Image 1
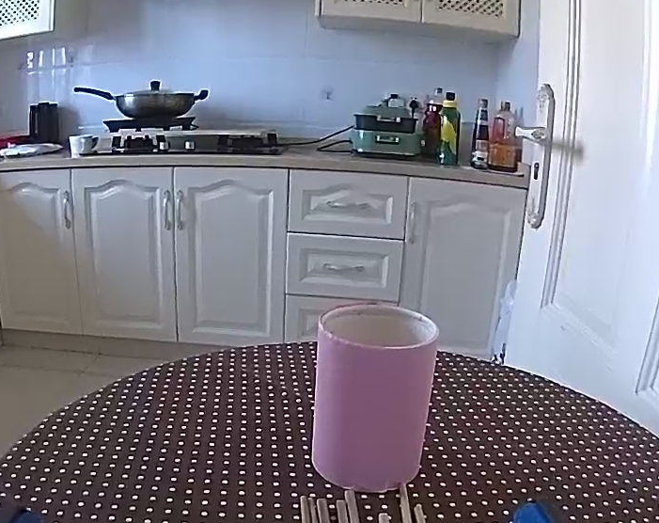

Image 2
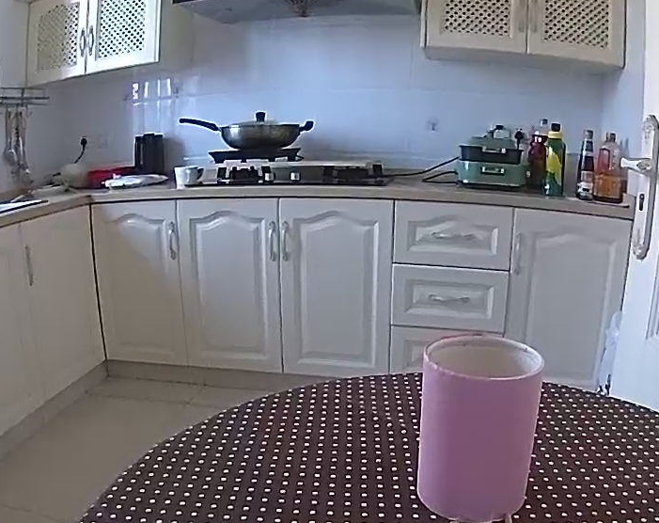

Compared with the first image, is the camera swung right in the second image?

no

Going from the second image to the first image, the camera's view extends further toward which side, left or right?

right

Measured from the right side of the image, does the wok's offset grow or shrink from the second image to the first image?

grow

